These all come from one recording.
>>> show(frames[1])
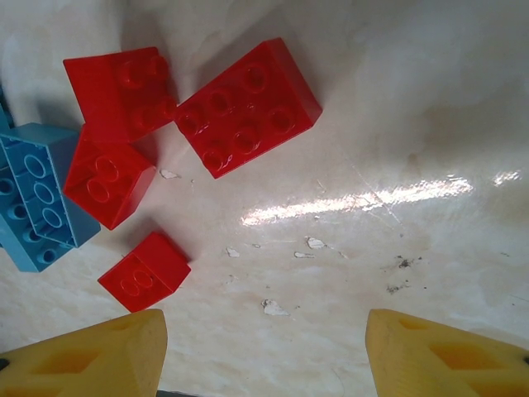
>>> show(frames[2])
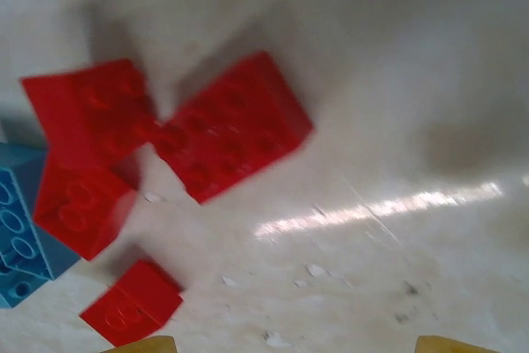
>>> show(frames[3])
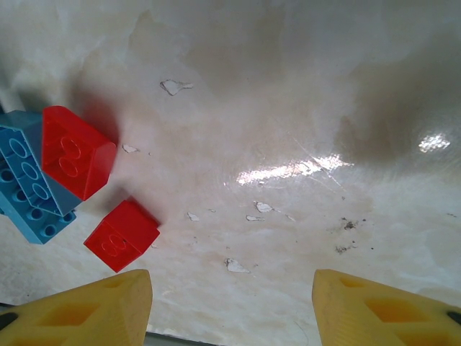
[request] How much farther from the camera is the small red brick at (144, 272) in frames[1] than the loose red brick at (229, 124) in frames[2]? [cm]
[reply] 6 cm.
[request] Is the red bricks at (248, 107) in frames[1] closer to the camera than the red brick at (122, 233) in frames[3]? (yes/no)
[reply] Yes.
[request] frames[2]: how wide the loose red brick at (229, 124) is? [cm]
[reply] About 3 cm.
